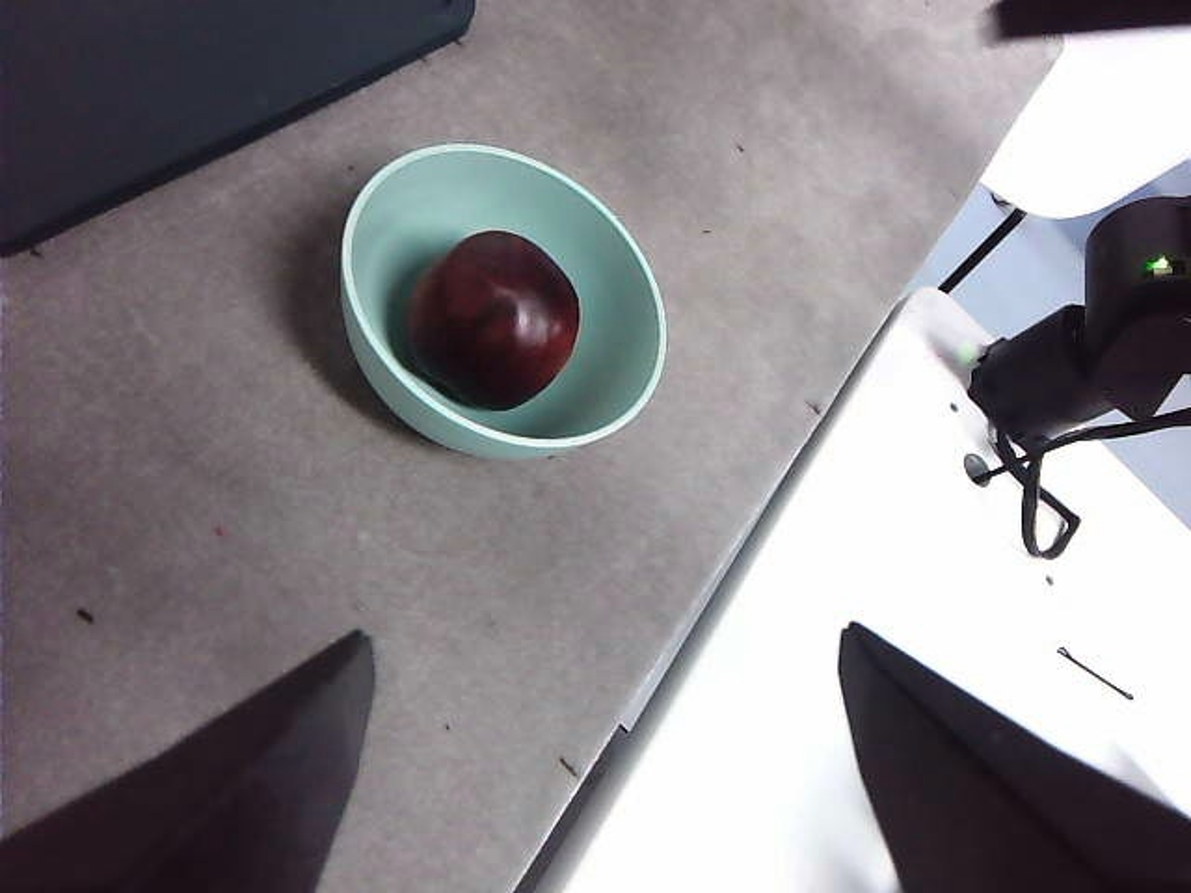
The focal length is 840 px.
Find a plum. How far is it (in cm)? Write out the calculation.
Location: (495, 315)
Endpoints: (437, 261), (553, 377)
Span in pixels = √((553 - 437)² + (377 - 261)²) = 164 px
Real span ≈ 5.7 cm
Distance = focal length · real span / span in pixels = 840 · 5.7 / 164 = 29.2 cm
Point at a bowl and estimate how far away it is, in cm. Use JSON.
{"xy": [401, 224], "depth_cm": 31.4}
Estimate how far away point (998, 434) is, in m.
0.483
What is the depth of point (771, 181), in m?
0.479
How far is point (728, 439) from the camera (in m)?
0.390
